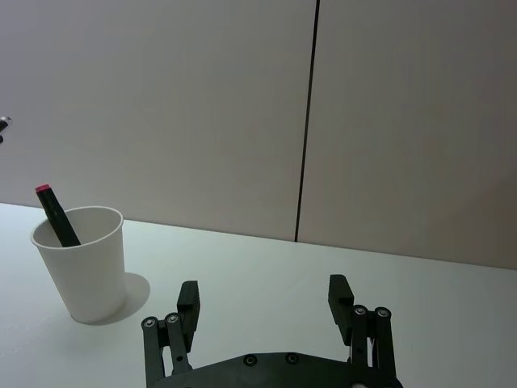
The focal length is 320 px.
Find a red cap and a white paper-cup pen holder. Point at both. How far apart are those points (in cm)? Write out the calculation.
Red cap: pixel (43, 188), depth ≈ 34.3 cm
White paper-cup pen holder: pixel (83, 263), depth ≈ 31.6 cm
Gap across the image ≈ 9.5 cm
Depth gap = 34.3 − 31.6 = 2.7 cm
Straight-line distance = √(gap across the image² + depth gap²) = √(9.5² + 2.7²) = 9.9 cm
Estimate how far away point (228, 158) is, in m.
0.490
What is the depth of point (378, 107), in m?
0.416
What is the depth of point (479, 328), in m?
0.382
